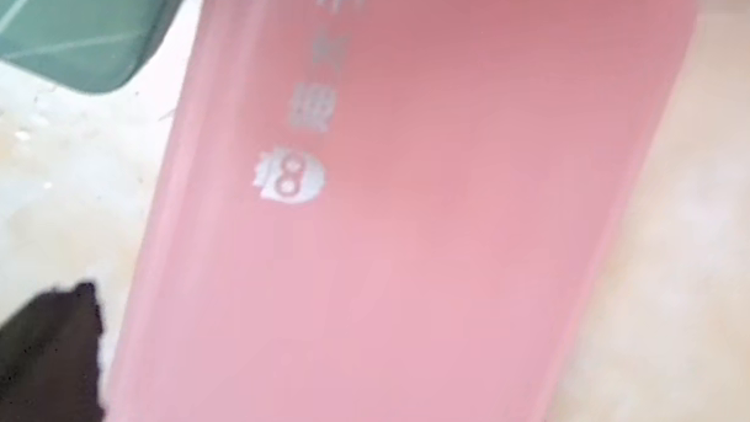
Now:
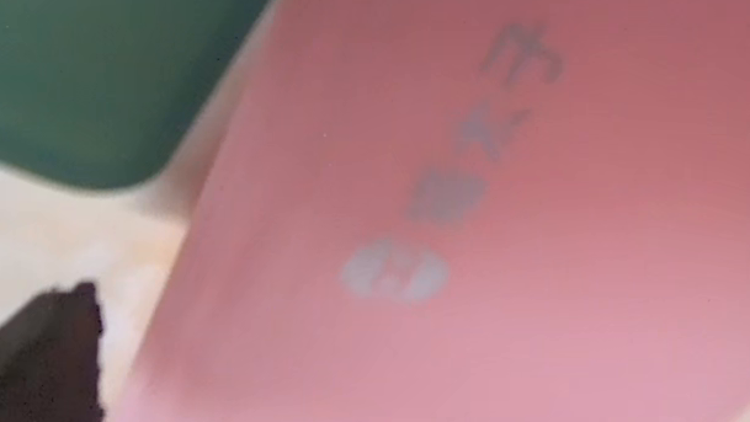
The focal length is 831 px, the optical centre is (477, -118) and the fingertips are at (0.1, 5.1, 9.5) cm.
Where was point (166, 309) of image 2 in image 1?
[142, 257]
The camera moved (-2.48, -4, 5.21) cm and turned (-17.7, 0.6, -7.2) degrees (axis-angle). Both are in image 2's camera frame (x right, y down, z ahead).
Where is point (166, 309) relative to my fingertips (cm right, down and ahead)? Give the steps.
Same point in image 1: (142, 257)
Lens distortion: small
Corrected for the turn = (142, 257) rotated by (17.7, -0.6, 7.2) degrees = (132, -61)
Parallax in y = -61 - 309 = -370 px
Pixels from centre = -61 - (-118) = 57 px
Depth = (focal length · move down - pixels from centre · move ahead) / parallax = (831 · (-4) - 57 · 5.21) / (-370) = (-3324 - 296.97) / (-370) = -3620.97 / (-370) = 9.8 cm
Right of the camera ≈ -3.7 cm
Down from the camera ≈ 4.7 cm
From the fingertips = (right, down, depth) - fingertips = (-3.7, 4.7, 9.8) - (0.1, 5.1, 9.5) = (-3.8, -0.4, 0.3) cm
Between the fingers? maybe
